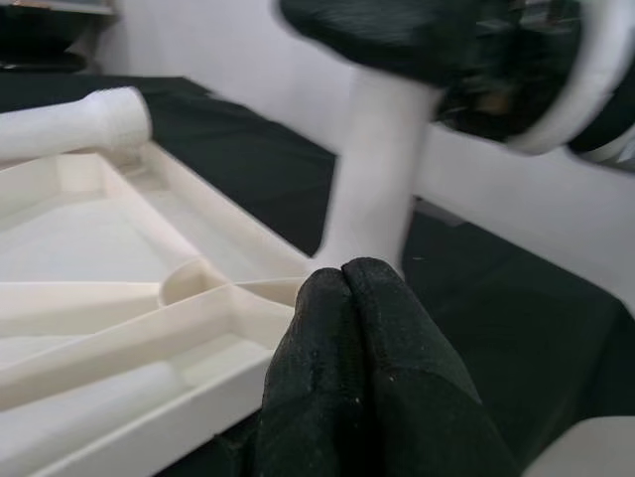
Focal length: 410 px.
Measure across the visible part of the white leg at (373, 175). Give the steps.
Real size ≈ 3.8 cm
Edge pixels: (336, 167), (413, 185)
Size in the image = √((413 - 336)² + (185 - 167)²) = 79 px
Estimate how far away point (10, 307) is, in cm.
20.4
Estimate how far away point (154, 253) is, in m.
0.27
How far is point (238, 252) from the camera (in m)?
0.30
